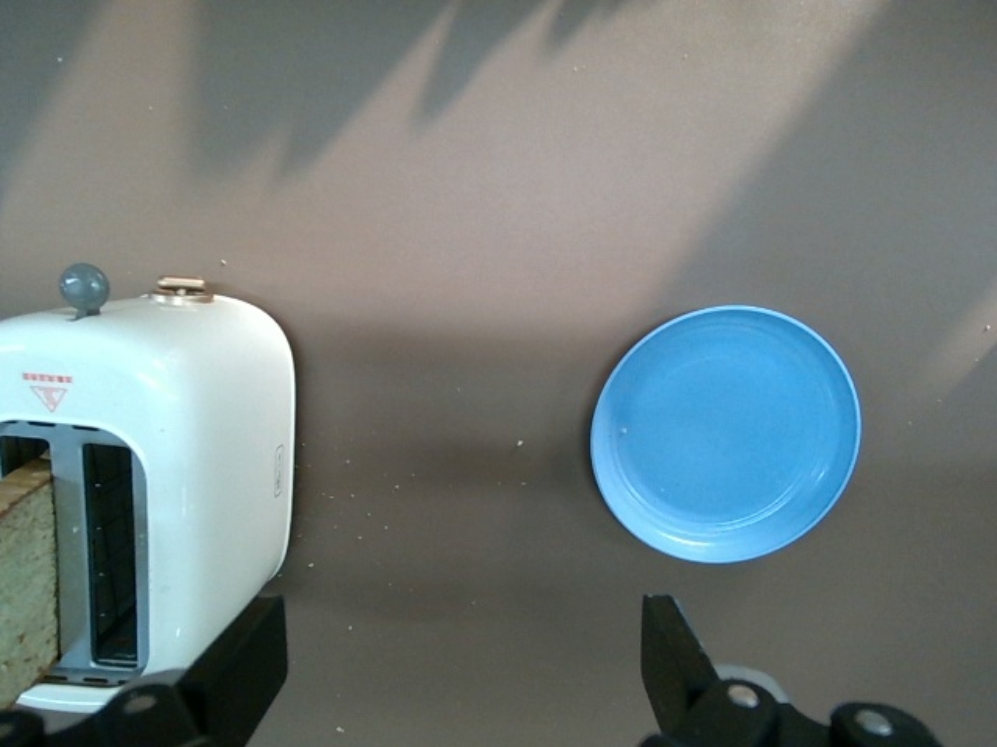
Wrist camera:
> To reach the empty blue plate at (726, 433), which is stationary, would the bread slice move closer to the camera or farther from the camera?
farther
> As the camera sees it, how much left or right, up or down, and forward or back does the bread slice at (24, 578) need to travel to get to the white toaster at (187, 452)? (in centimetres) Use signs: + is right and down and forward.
[+7.3, -6.0, +1.4]
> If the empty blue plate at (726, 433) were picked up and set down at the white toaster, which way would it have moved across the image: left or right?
left
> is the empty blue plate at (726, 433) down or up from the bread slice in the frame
up
